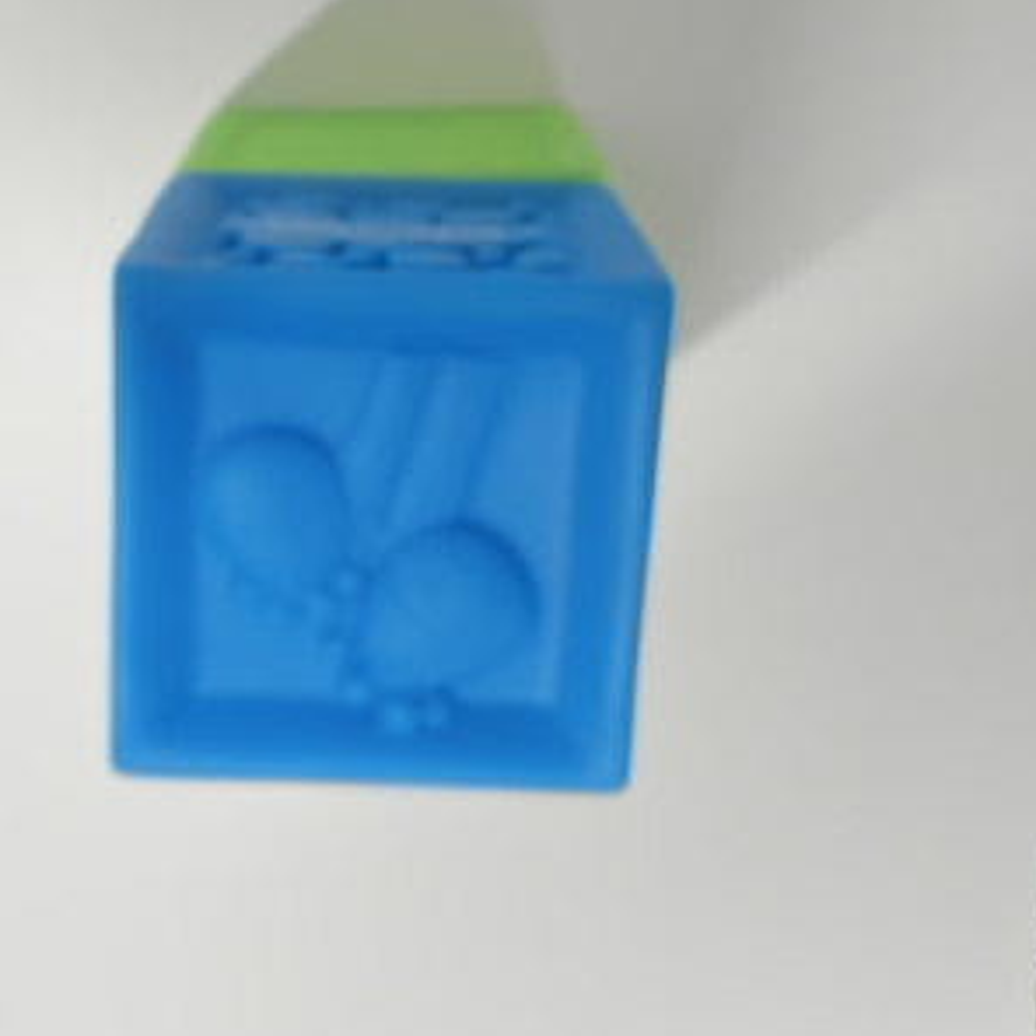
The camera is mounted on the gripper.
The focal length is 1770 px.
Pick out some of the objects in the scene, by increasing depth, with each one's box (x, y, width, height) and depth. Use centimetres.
blue block: [116, 175, 556, 613], 17.3 cm
green block: [182, 105, 424, 77], 24.8 cm

